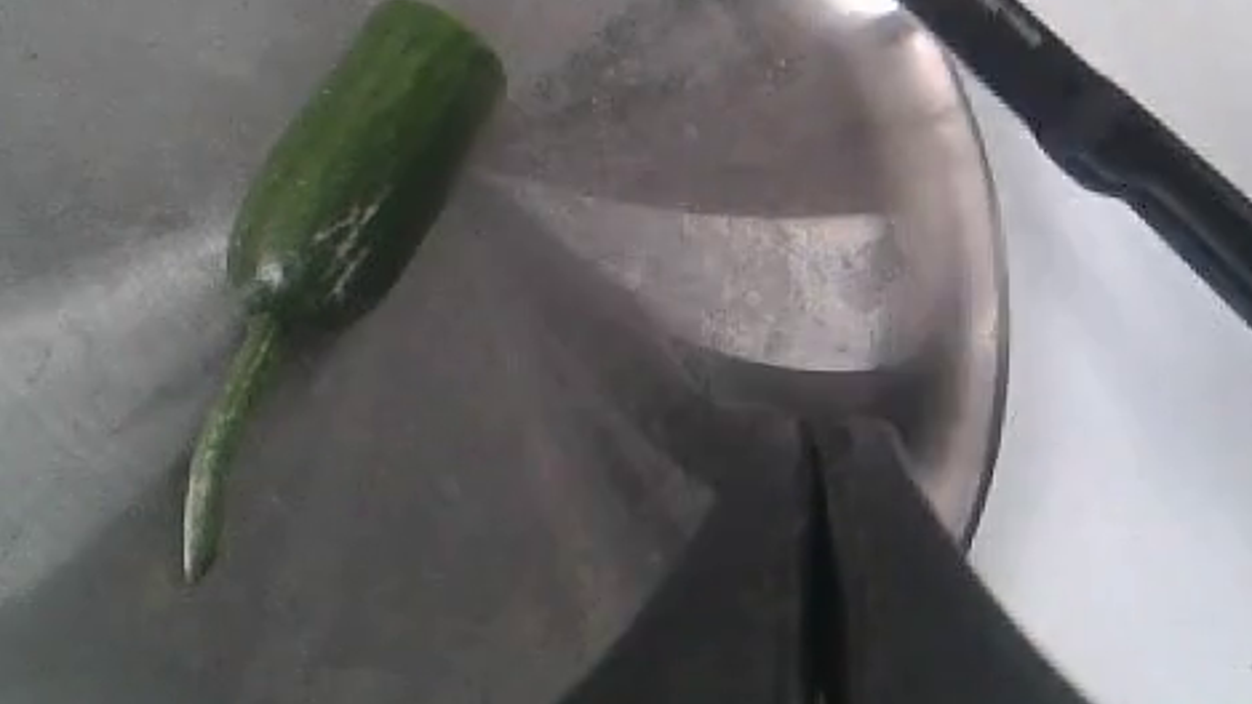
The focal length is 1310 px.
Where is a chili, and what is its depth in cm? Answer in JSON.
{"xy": [343, 193], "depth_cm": 20.8}
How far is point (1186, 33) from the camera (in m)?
0.412
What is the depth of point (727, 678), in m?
0.076
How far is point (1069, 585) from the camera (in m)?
0.291
